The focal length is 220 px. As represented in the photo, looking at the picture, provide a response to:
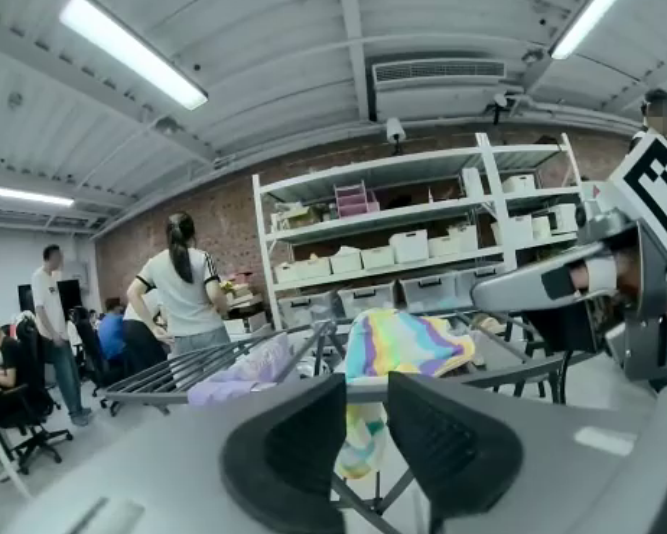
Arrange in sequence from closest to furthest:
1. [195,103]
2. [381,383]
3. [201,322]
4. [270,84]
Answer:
[381,383] → [201,322] → [195,103] → [270,84]

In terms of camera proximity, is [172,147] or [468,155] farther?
[172,147]

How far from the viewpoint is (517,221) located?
1.395m

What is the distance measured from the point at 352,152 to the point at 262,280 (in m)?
1.804

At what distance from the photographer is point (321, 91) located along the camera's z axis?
74.58 inches

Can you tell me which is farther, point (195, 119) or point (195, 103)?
point (195, 119)

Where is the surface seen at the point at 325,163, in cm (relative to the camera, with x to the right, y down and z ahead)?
(-10.8, -117.0, 235.3)

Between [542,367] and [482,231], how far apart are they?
7.162ft

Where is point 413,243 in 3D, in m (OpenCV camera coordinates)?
(0.579, -0.175, 1.511)

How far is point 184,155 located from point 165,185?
2.053 ft

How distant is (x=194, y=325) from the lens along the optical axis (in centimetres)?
112.7

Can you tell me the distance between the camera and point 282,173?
246.4 cm

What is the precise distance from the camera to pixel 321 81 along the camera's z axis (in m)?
1.759

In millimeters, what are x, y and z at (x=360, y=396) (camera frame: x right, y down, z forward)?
(35, 187, 286)

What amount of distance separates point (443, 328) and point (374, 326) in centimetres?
18.5

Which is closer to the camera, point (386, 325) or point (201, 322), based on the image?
point (386, 325)

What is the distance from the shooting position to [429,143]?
2.083 meters

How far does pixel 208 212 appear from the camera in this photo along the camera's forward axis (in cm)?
269.2

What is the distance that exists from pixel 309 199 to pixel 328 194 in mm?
230

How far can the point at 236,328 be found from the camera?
6.789 ft

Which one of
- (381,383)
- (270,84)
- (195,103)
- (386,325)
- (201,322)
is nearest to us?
(381,383)

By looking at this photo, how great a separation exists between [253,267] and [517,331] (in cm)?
265.3

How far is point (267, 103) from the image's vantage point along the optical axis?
196.0 cm
